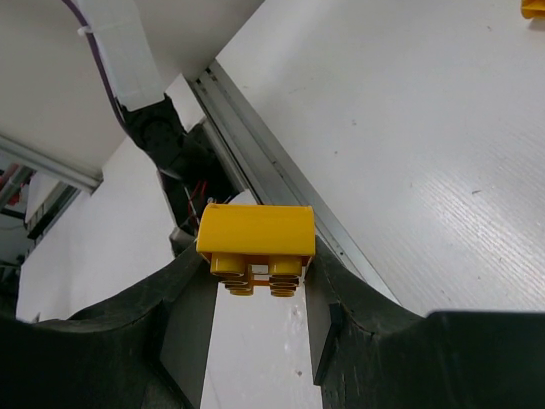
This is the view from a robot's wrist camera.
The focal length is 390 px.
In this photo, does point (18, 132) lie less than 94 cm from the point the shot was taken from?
Yes
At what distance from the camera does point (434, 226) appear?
About 33.7 cm
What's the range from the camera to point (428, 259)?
About 33.0 cm
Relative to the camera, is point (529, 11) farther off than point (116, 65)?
No
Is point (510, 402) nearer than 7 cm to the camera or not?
Yes
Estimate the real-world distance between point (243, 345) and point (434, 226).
About 22.9 cm
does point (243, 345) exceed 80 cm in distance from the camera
No
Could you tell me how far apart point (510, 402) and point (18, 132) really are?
About 87.1 cm
